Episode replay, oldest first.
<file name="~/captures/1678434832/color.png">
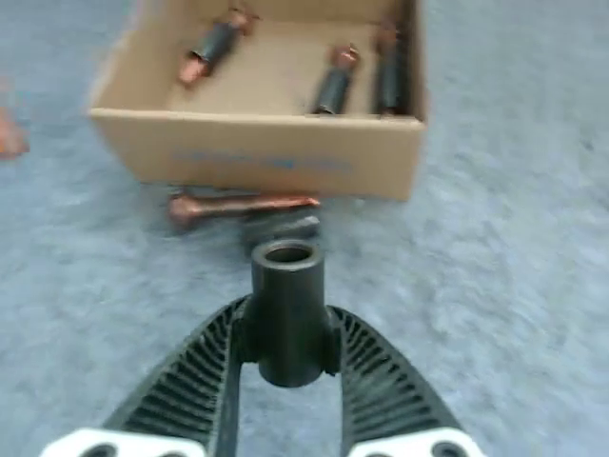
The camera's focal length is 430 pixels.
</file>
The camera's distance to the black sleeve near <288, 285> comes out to 10.1 centimeters.
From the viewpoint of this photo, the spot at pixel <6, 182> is 24.8 centimeters away.
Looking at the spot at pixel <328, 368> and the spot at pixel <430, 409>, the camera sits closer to the spot at pixel <430, 409>.
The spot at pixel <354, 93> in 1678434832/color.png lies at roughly 26.7 centimeters from the camera.
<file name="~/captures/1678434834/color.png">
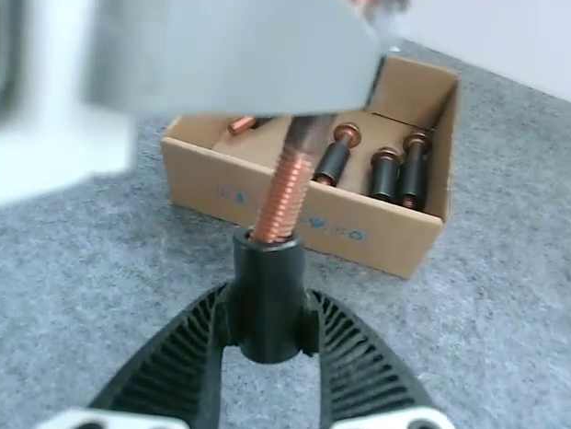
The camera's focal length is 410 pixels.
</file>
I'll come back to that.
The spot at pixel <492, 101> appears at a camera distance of 37.1 centimeters.
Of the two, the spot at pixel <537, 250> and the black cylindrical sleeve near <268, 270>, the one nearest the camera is the black cylindrical sleeve near <268, 270>.
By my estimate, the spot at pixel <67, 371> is 18.9 centimeters from the camera.
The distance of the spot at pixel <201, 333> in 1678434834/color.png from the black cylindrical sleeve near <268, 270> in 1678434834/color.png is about 2.1 centimeters.
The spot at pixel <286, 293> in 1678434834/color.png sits 10.6 centimeters from the camera.
